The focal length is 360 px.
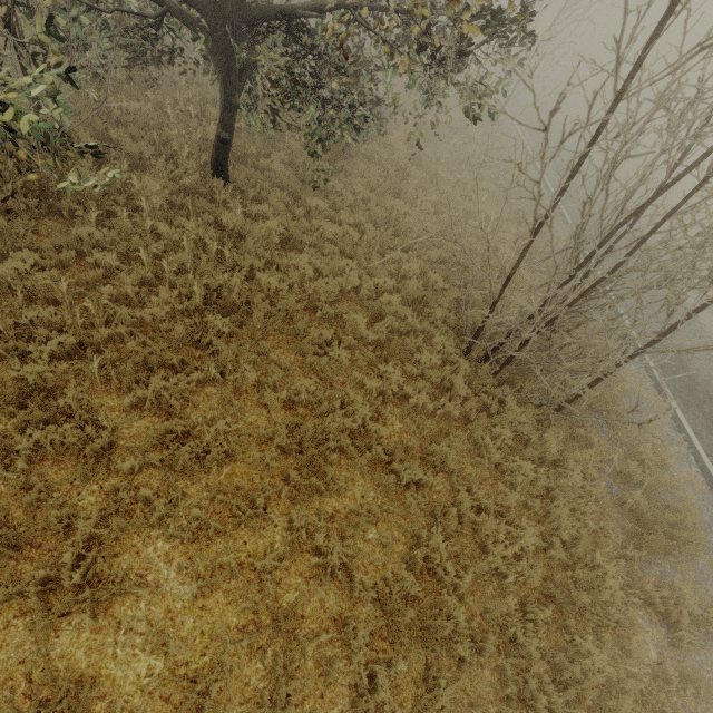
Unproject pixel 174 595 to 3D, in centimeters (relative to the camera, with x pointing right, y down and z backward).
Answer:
(-220, 288, -430)

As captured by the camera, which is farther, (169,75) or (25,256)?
(169,75)

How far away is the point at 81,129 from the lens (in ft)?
26.5

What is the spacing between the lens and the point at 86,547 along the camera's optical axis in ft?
13.8

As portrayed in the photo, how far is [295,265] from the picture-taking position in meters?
8.08

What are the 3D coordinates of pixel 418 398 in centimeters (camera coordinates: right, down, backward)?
(124, 84, -714)

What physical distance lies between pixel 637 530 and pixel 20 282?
37.5ft

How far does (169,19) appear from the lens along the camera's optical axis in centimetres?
861

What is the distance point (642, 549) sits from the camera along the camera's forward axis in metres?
6.65

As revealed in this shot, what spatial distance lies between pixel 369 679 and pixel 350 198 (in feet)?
34.9

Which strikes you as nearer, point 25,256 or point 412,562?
point 412,562

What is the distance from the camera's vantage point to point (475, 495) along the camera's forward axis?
240 inches

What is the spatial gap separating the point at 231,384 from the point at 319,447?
1891mm

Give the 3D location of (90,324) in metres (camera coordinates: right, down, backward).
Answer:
(-4.47, -0.53, -6.00)

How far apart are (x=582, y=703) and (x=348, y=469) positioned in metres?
4.63

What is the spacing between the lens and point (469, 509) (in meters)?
6.32

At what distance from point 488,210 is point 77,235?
12.7 meters

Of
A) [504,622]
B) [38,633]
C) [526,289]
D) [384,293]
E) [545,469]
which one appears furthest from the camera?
[526,289]

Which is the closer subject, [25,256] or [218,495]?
[218,495]

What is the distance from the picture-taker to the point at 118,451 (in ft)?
16.4

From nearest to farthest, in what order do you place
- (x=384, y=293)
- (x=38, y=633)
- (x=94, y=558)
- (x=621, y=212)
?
(x=38, y=633), (x=94, y=558), (x=621, y=212), (x=384, y=293)

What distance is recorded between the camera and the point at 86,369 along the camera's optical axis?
5.06 metres

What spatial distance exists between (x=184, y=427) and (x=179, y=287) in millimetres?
2892
